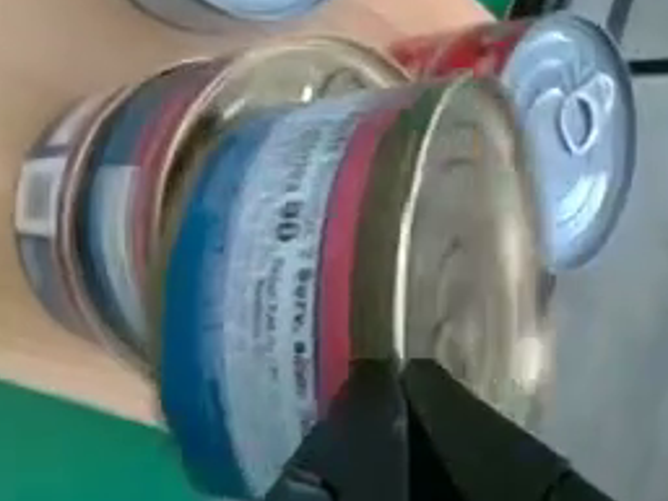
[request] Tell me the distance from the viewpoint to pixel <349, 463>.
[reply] ~7.5 centimeters
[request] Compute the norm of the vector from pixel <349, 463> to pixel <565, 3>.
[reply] ~39.4 centimeters
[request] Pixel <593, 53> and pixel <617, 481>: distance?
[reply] ~211.5 centimeters
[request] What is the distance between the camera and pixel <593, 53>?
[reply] ~29.1 centimeters
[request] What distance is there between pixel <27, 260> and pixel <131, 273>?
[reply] ~5.7 centimeters
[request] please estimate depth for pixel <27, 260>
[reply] ~22.3 centimeters
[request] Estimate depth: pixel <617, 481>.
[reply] ~219.3 centimeters
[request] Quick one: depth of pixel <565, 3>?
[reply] ~42.5 centimeters
